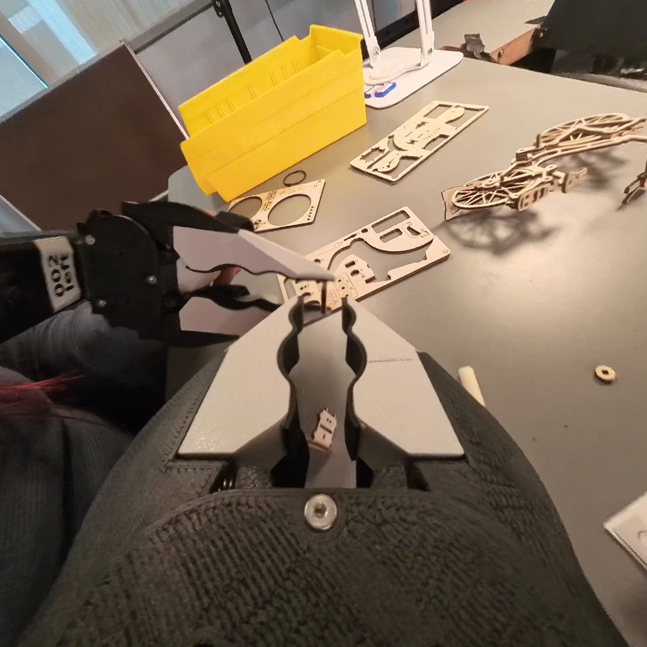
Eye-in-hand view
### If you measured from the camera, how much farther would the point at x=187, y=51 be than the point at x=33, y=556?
about 1821 millimetres

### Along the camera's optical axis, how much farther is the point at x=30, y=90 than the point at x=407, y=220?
about 1659 millimetres

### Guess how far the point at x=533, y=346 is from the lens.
about 191 millimetres

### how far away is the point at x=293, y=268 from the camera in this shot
about 165 millimetres

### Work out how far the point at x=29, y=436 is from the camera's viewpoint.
about 214 millimetres

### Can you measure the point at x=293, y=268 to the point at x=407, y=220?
about 183 millimetres

